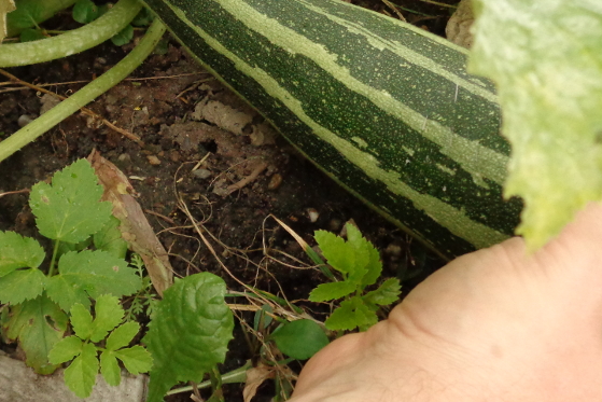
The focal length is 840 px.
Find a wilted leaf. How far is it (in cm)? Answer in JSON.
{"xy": [134, 222], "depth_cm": 45.0}
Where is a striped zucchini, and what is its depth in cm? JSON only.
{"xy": [388, 113], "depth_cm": 37.9}
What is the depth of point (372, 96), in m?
0.383
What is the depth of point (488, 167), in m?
0.361
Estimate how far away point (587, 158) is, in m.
0.244
